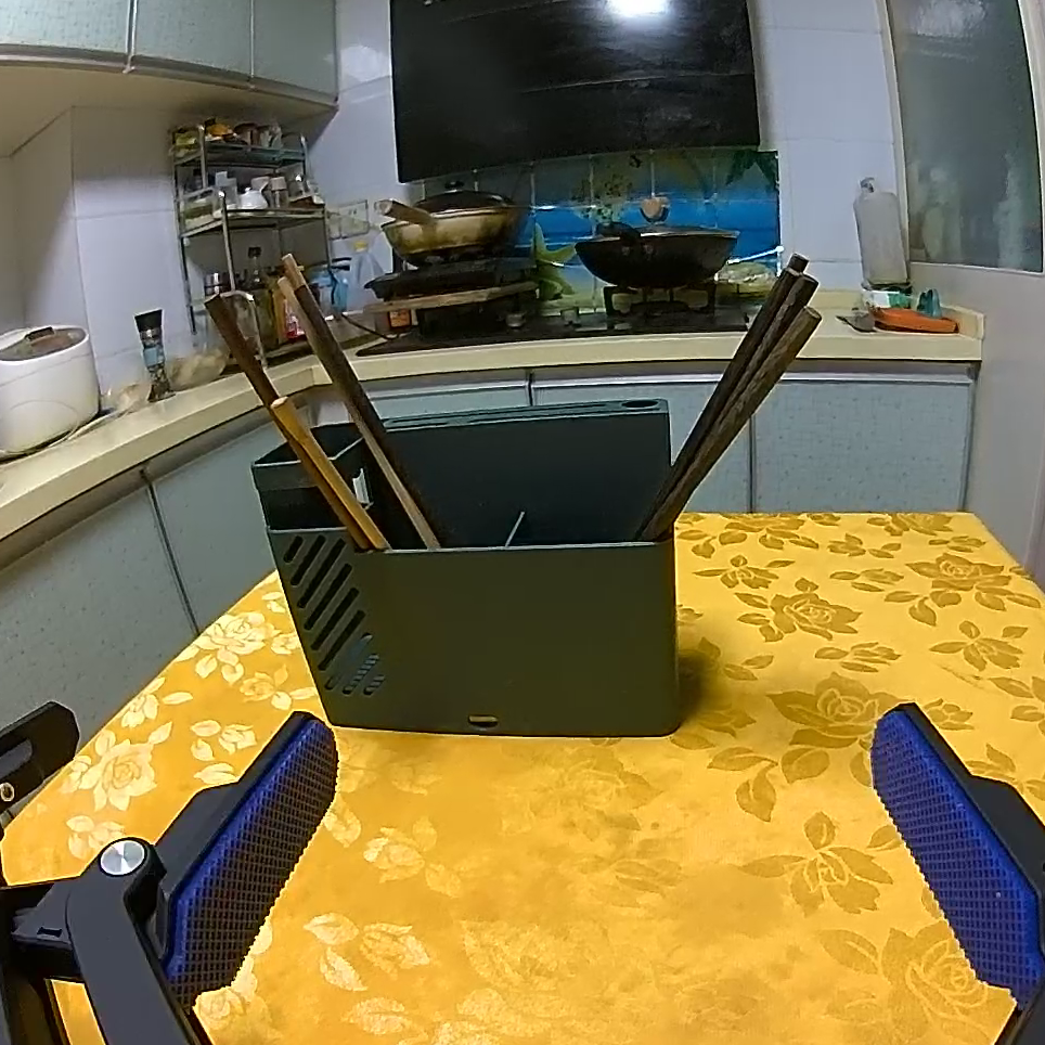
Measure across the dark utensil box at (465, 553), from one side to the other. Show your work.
True size ~ 17.2 cm
Edges: (459, 414), (473, 732)
Apparent size = sqrt((473 - 459)**2 + (732 - 414)**2) = 318 px
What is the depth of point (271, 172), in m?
1.344
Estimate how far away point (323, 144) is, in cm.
147.7
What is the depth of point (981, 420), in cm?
94.8
